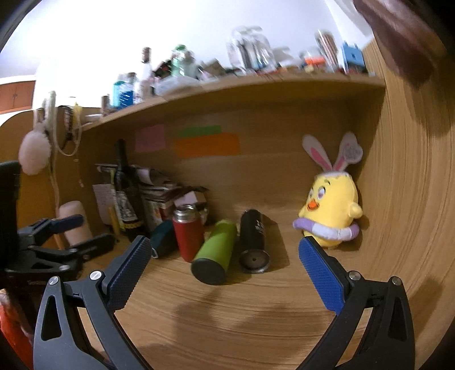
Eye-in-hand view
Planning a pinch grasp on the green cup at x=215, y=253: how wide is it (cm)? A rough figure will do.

6

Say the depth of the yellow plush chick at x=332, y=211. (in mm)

312

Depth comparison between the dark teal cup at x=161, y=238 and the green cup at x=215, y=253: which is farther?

dark teal cup

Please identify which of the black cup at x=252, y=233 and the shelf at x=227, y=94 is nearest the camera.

shelf

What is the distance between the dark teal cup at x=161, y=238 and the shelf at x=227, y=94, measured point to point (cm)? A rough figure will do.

34

